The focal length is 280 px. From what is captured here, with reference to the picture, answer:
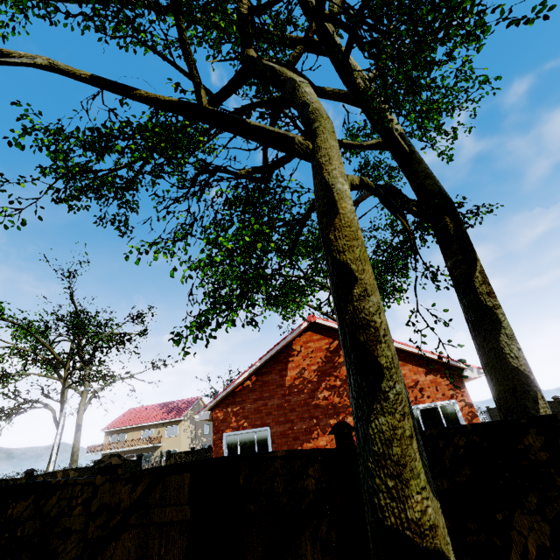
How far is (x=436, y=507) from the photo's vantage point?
1.56m

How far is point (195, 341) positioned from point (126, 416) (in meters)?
50.8

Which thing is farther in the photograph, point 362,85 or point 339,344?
point 339,344

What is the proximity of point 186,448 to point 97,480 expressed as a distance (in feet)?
144

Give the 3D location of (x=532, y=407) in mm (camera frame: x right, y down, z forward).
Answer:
(4874, 2458, 5406)

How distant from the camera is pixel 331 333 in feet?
40.2

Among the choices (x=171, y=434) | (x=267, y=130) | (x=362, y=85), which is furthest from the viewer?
(x=171, y=434)

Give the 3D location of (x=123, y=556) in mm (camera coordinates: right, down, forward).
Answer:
(-1786, 3166, 3201)

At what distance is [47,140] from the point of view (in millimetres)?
5414

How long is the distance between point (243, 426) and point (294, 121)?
11.4 m

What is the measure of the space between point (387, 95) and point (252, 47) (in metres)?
3.19

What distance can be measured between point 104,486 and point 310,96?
5.74 m

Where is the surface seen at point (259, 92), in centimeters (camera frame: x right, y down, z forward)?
(-58, -533, 795)

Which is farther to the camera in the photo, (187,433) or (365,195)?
(187,433)

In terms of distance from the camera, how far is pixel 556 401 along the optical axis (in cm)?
1543

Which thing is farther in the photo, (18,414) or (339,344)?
(18,414)

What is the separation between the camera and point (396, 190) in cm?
932

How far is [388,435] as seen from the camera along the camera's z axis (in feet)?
5.47

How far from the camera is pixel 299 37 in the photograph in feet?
35.3

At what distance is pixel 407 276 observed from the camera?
670 centimetres

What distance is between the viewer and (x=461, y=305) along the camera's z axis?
22.3 feet

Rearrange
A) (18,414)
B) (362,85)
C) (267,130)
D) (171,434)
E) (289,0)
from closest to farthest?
(267,130) < (362,85) < (289,0) < (18,414) < (171,434)

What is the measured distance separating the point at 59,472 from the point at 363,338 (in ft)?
50.7
